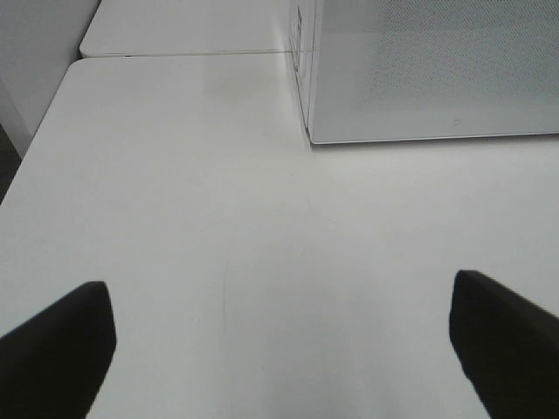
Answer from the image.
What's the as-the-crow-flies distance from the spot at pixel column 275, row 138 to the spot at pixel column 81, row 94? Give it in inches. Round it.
Best guess: 12 in.

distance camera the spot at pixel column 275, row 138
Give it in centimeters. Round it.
It's 56 cm away.

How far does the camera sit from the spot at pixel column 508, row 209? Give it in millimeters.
477 mm or so.

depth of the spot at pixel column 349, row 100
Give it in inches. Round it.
Somewhere near 19 in.

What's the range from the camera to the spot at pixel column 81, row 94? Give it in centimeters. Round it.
The camera is 63 cm from the spot at pixel column 81, row 94.

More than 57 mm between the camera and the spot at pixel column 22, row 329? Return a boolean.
True

